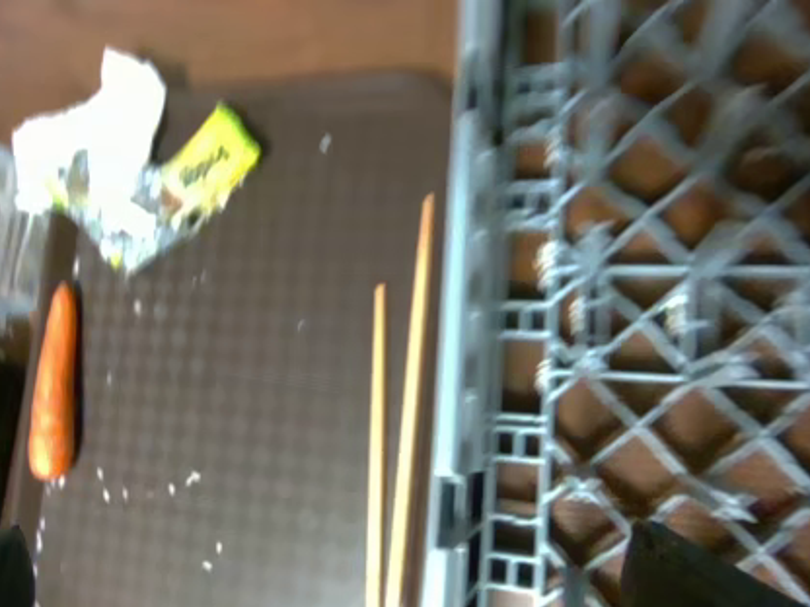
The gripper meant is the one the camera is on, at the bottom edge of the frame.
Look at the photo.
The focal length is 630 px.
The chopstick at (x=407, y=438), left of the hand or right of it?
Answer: Right.
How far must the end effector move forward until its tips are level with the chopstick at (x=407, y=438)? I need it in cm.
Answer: 23.7 cm.
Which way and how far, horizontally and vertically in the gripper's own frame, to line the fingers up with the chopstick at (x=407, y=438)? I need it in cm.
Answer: 4.0 cm to the right / 12.8 cm down.
